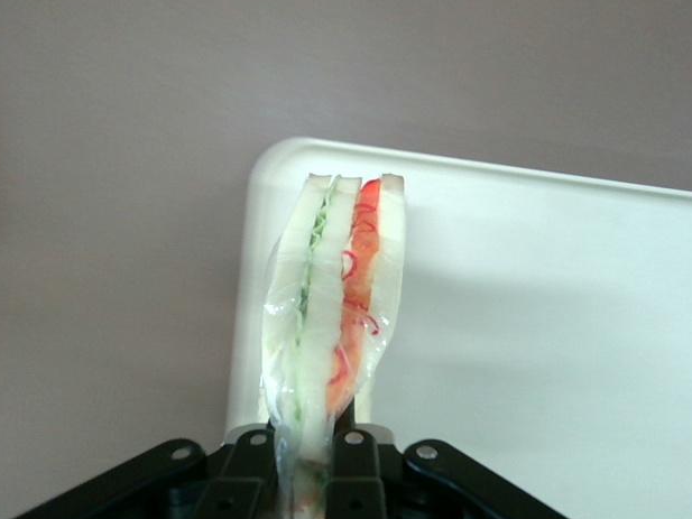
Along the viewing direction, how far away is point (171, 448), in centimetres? 10.9 cm
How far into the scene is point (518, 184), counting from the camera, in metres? 0.274 m
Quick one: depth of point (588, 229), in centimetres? 27.7 cm
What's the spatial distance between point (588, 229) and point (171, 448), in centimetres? 26.9 cm
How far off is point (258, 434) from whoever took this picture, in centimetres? 11.8 cm
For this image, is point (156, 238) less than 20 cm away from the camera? no
